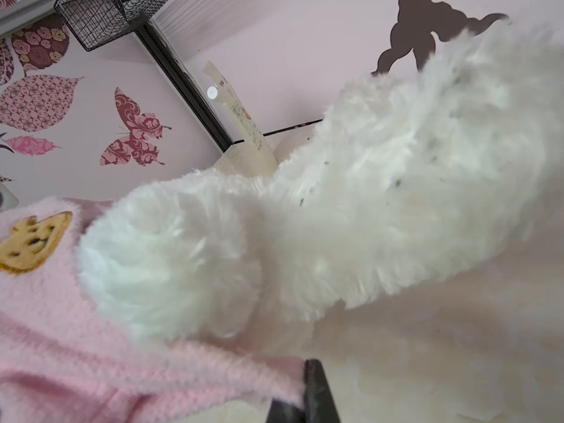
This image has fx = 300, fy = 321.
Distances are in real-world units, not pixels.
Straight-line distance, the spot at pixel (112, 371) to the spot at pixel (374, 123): 10.9 centimetres.
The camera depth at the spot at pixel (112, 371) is 9.3 centimetres.
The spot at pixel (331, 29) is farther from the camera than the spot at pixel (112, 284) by 45.6 centimetres.
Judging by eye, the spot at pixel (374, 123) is 10.3 centimetres from the camera.
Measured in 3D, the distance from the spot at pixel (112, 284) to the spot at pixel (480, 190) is 10.4 centimetres.
